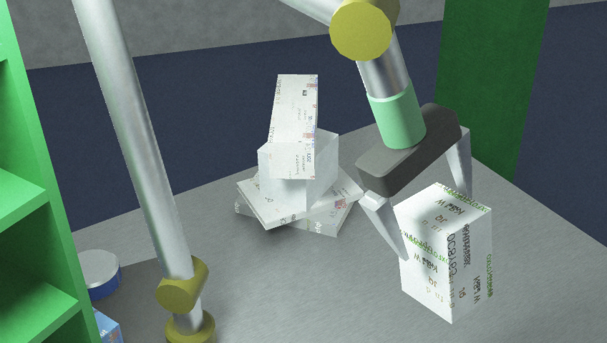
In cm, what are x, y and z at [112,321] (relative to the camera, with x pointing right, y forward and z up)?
(-25.6, 91.2, -20.2)

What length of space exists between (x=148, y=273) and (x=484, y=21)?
1.275 meters

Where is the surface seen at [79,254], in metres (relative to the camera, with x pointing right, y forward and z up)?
(-0.342, 1.041, -0.126)

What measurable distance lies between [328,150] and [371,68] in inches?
21.07

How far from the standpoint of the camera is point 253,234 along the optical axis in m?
1.128

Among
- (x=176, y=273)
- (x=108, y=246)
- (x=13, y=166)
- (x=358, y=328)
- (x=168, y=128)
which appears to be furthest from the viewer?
(x=168, y=128)

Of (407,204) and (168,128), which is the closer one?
(407,204)

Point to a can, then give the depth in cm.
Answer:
(100, 272), 100.8 cm

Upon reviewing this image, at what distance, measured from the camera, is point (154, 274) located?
1.052 metres

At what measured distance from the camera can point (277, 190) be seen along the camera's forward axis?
112.3 cm

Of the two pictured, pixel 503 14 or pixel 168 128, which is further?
pixel 168 128

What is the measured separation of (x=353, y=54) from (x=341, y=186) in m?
0.616

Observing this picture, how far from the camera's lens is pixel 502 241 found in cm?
110.4

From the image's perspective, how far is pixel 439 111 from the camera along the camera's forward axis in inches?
26.20

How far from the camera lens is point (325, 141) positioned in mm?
1114

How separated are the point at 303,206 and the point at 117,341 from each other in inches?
14.13

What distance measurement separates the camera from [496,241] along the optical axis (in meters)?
1.105

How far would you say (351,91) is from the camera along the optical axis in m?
2.935
